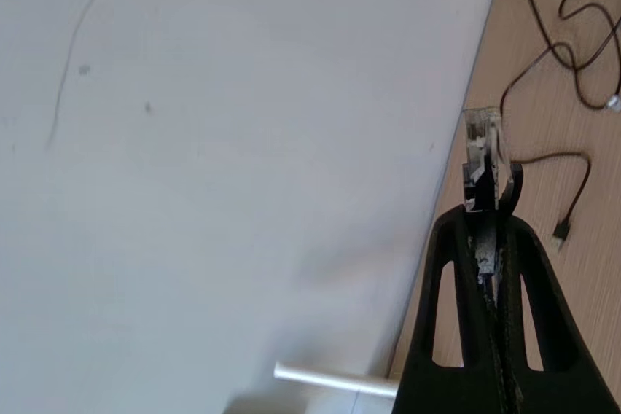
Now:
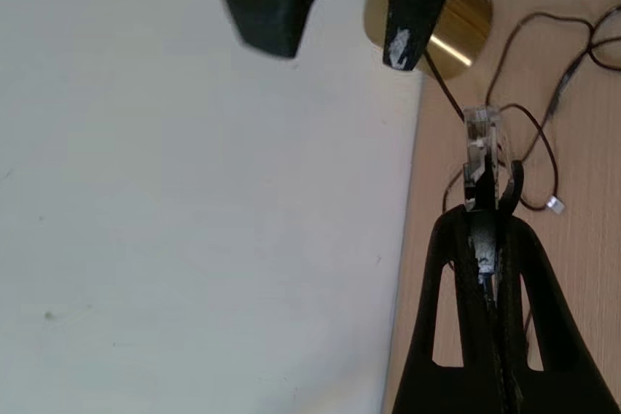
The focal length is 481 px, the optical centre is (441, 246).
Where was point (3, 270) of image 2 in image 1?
[113, 58]
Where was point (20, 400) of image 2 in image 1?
[114, 180]
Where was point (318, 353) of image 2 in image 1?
[365, 217]
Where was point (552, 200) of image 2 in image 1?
[613, 100]
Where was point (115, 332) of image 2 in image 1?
[198, 143]
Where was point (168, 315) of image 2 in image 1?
[244, 141]
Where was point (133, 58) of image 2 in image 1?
out of view
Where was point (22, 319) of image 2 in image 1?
[123, 107]
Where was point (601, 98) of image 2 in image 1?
out of view
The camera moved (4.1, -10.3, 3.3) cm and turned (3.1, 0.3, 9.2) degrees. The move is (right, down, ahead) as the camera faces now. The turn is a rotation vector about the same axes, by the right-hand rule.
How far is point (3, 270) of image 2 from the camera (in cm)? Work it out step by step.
Match in image 1: (113, 58)
Lens distortion: small
Corrected for the turn = (113, 58) rotated by (-3.1, -0.3, -9.2) degrees = (91, 141)
Parallax in y = 141 - 270 = -129 px
Pixels from centre = 141 - 246 = -105 px
Depth = (focal length · move down - pixels from centre · move ahead) / parallax = (481 · (-10.3) - (-105) · 3.3) / (-129) = (-4954.3 - (-346.5)) / (-129) = -4607.8 / (-129) = 35.7 cm
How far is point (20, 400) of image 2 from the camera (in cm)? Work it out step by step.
Match in image 1: (114, 180)
Lens distortion: small
Corrected for the turn = (114, 180) rotated by (-3.1, -0.3, -9.2) degrees = (107, 259)
Parallax in y = 259 - 400 = -141 px
Pixels from centre = 259 - 246 = 13 px
Depth = (focal length · move down - pixels from centre · move ahead) / parallax = (481 · (-10.3) - 13 · 3.3) / (-141) = (-4954.3 - 42.9) / (-141) = -4997.2 / (-141) = 35.4 cm
